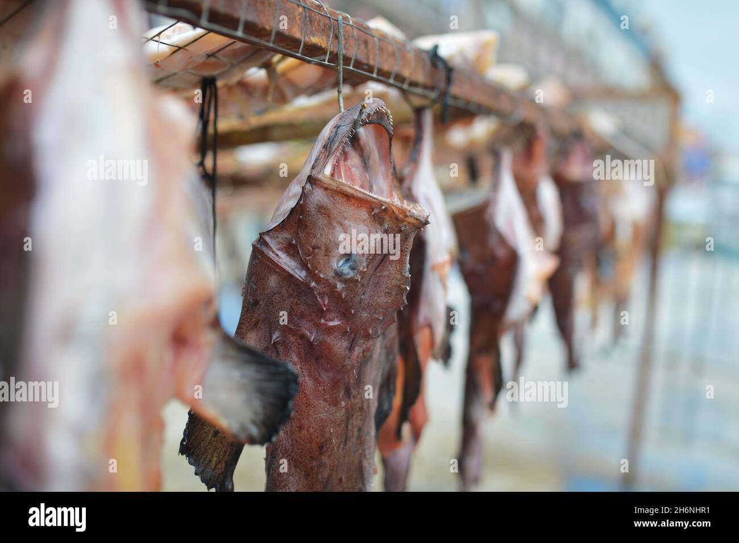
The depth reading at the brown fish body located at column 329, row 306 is 29 inches.
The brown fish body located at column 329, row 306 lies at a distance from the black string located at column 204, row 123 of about 12 inches.
